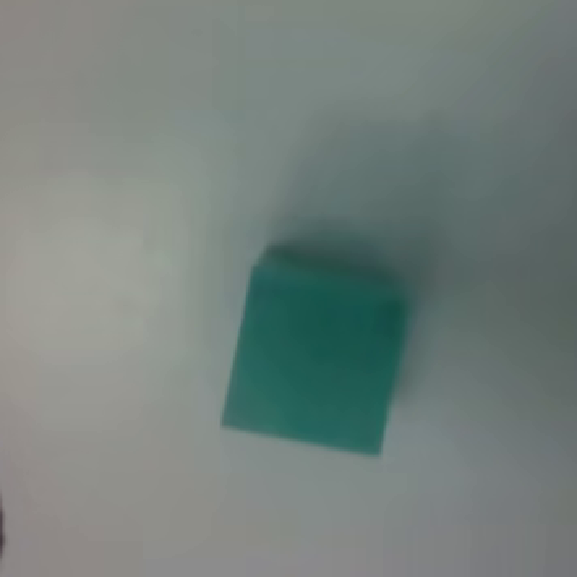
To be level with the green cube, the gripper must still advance 0.106 metres.
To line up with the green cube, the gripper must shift left.
